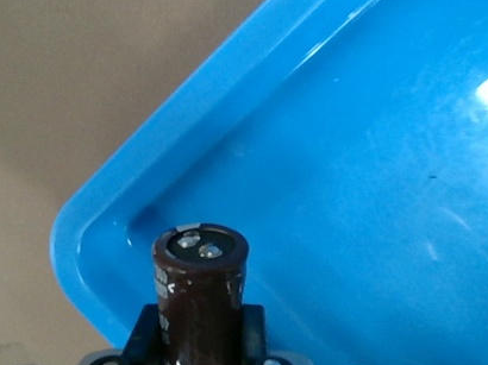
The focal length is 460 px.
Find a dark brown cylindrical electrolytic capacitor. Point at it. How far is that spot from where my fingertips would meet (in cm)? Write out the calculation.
Where the fingertips would meet: pixel (202, 348), depth ≈ 16.4 cm
Dark brown cylindrical electrolytic capacitor: pixel (200, 325), depth ≈ 13.5 cm
Forward = object depth - fingertip depth = 13.5 - 16.4 = -2.9 cm
Right of the fingertips ≈ 0.1 cm
Down from the fingertips ≈ -1.8 cm
Total distance = √(forward² + right² + down²) = √((-2.9)² + 0.1² + (-1.8)²) = 3.4 cm
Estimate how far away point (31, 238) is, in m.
0.237
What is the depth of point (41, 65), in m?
0.207
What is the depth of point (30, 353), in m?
0.262
